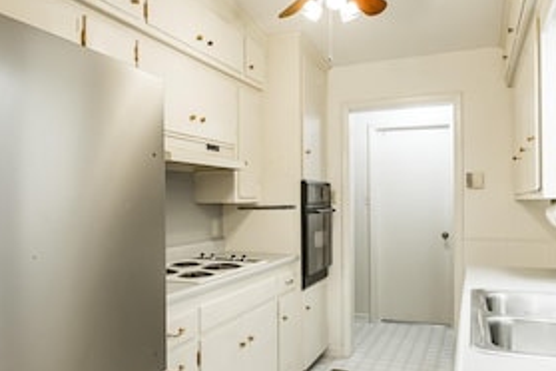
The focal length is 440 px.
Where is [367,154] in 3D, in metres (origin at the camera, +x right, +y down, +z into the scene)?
(0.93, -0.29, 4.47)

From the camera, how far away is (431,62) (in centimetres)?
334

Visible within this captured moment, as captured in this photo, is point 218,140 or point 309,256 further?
point 309,256

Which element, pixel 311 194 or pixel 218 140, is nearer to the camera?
pixel 218 140

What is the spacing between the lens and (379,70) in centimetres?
349

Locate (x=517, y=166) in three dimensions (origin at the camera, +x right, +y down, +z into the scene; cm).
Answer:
(148, -10, 267)

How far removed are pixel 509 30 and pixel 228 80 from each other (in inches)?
66.4

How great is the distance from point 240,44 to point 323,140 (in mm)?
1090

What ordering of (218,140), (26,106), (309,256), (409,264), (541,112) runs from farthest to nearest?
(409,264)
(309,256)
(218,140)
(541,112)
(26,106)

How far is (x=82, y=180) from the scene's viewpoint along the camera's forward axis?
1097 mm

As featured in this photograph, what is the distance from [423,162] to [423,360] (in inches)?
74.4

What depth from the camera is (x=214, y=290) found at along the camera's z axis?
201 centimetres

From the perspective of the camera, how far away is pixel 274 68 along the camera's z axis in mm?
3116

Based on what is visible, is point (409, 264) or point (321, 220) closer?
point (321, 220)

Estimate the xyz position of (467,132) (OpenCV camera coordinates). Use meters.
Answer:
(1.41, -0.37, 3.23)

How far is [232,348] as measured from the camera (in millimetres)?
2092

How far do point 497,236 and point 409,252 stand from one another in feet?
4.22

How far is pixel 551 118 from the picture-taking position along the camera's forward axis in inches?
66.1

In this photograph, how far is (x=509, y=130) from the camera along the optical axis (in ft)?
10.2

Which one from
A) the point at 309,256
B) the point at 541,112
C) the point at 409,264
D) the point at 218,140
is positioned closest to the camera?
the point at 541,112

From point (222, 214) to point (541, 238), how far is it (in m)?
2.23

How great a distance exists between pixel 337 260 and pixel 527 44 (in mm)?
2003

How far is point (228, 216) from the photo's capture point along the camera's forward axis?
3.12m
